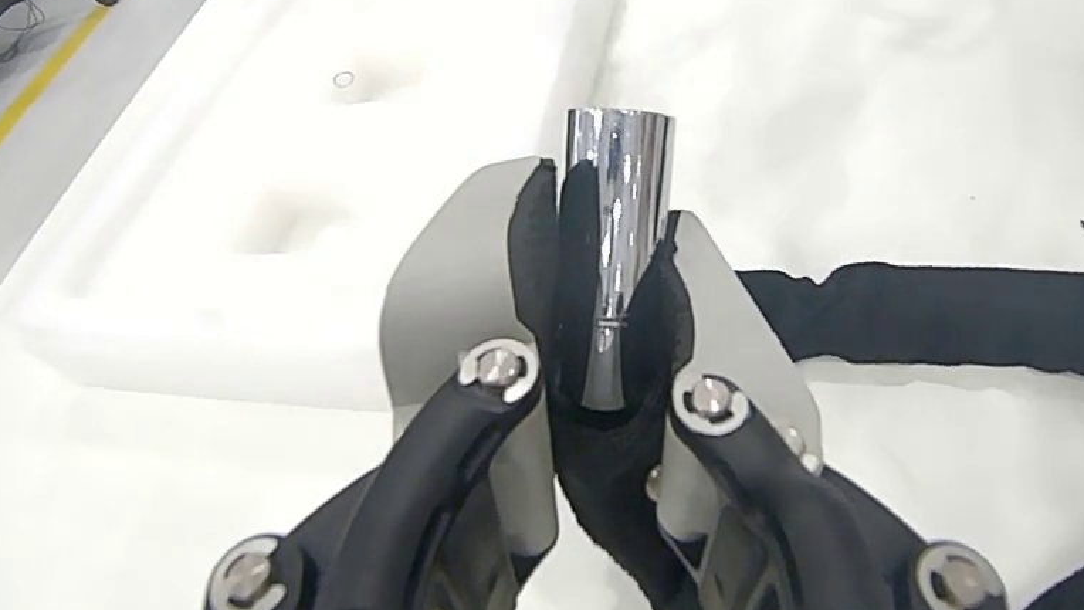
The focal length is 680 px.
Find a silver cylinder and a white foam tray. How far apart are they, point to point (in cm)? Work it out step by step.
Silver cylinder: at (620, 152), depth ≈ 11.6 cm
White foam tray: at (254, 219), depth ≈ 28.4 cm
Offset in the image plane ≈ 15.2 cm
Depth offset = 28.4 - 11.6 = 16.8 cm
Straight-line distance = √(offset in the image plane² + depth offset²) = √(15.2² + 16.8²) = 22.7 cm
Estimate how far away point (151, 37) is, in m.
1.895
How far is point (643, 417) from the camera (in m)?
0.105
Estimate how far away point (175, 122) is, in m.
0.315
